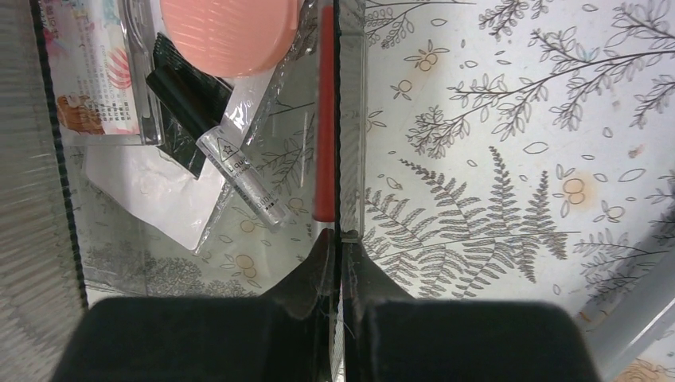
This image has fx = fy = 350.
**Question:** Compare the depth of pixel (597, 17) and pixel (216, 235); which is closer to the camera?
**Answer:** pixel (597, 17)

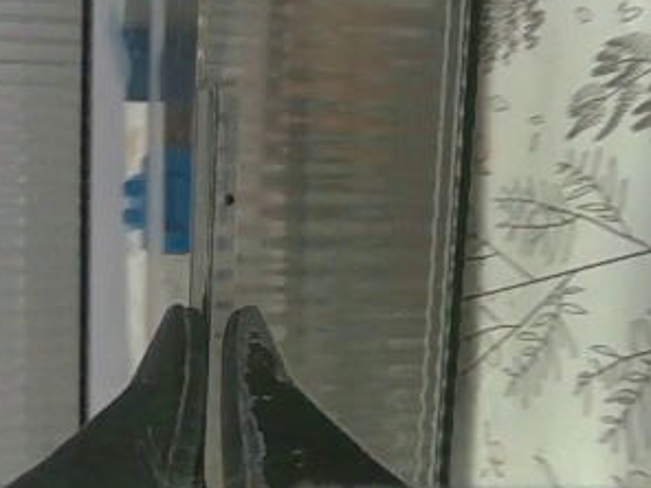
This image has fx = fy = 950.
**Question:** Compare the depth of pixel (590, 280) and pixel (249, 434); which is closer to the camera?
**Answer:** pixel (249, 434)

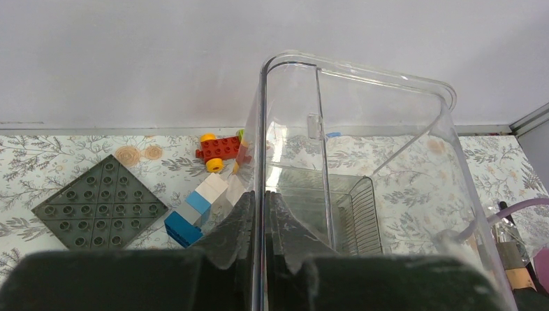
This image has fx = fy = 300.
**Question:** Compare the depth of pixel (135, 165) and pixel (415, 80); which is closer to the camera?
**Answer:** pixel (415, 80)

